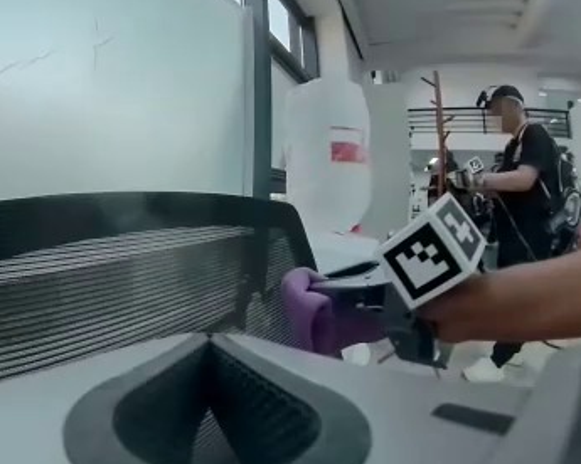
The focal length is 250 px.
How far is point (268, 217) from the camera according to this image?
0.38 meters

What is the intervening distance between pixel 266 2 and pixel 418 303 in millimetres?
1692

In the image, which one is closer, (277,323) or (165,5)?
(277,323)

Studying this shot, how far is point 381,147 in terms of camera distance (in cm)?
196.7

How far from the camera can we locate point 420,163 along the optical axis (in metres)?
6.76

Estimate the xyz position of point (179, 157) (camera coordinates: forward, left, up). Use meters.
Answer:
(0.838, 0.396, 0.277)

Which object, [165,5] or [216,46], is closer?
[165,5]

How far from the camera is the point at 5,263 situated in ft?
0.33

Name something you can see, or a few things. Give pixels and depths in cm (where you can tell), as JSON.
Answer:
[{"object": "cloth", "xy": [310, 310], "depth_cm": 33.5}, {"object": "person", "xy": [521, 195]}]

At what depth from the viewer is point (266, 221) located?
0.38 metres

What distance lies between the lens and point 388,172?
1977 millimetres

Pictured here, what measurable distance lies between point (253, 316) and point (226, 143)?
0.96m

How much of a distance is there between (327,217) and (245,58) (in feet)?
3.27

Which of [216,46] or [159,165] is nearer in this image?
[159,165]

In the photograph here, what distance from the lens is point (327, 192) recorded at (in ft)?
2.53

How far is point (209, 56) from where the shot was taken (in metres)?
0.92

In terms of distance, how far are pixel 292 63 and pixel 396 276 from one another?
70.59 inches

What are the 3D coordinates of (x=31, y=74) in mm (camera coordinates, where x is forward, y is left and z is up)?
(325, 594, 385)
